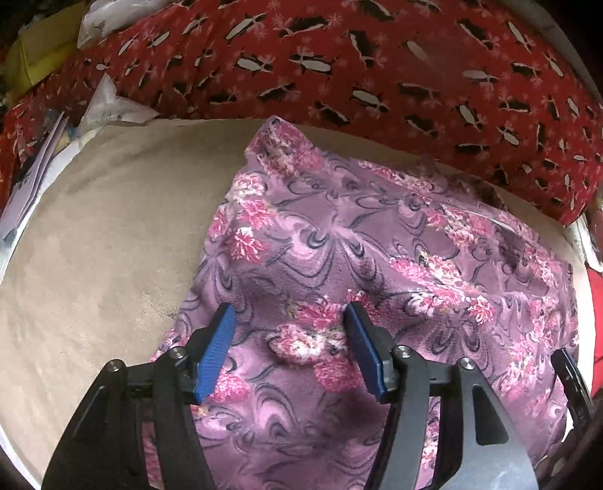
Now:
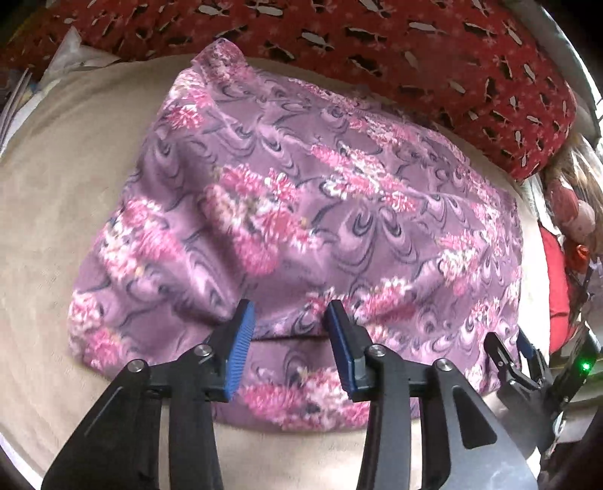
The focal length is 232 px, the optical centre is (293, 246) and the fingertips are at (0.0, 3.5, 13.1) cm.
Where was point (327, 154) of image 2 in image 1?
[406, 268]
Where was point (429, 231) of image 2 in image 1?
[503, 342]
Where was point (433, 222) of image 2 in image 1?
[502, 332]
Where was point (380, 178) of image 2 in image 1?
[459, 287]
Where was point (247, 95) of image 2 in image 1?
[316, 189]
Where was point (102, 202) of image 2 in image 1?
[149, 306]
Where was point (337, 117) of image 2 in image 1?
[414, 210]
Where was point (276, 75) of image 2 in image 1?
[345, 158]
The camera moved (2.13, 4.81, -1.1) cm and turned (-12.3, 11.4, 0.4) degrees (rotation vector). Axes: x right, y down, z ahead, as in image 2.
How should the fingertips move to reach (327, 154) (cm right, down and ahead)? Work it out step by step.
Same point in image 1: (406, 268)
Lens distortion: too large to triangulate
Depth by eye ≈ 15.9 cm
Right of the camera ≈ 2.5 cm
Down from the camera ≈ -6.7 cm
Offset = (right, down, depth) − fingertips = (2.5, -6.7, 15.9) − (0.0, 3.5, 13.1) = (2.5, -10.2, 2.8) cm
Between the fingers? no
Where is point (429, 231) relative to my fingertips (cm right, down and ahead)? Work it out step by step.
Same point in image 1: (503, 342)
Lens distortion: too large to triangulate
Depth by eye ≈ 14.3 cm
Right of the camera ≈ 9.6 cm
Down from the camera ≈ -1.1 cm
Offset = (right, down, depth) − fingertips = (9.6, -1.1, 14.3) − (0.0, 3.5, 13.1) = (9.6, -4.6, 1.2) cm
Between the fingers? no
